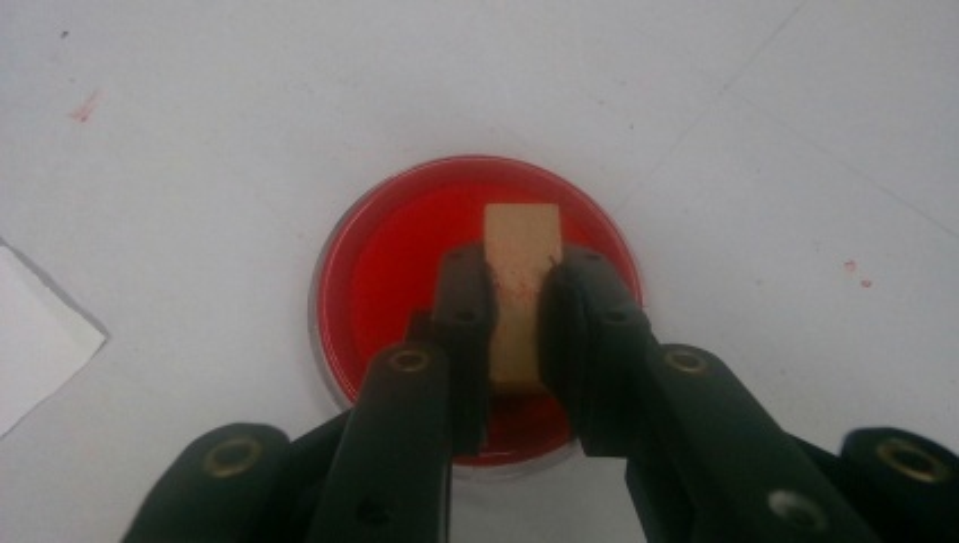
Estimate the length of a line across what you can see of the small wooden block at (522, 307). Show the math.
Real span ≈ 3.6 cm
Opposite edges: (522, 204), (522, 392)
Apparent span = 392 - 204 = 188 px
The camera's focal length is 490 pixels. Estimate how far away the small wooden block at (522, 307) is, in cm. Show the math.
Depth = focal length * real span / apparent span = 490 * 3.6 / 188 = 9.4 cm
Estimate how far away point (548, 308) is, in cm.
9.1
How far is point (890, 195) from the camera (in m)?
0.15
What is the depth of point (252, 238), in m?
0.13
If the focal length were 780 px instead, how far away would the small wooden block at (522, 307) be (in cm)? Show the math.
Depth = focal length * real span / apparent span = 780 * 3.6 / 188 = 14.9 cm
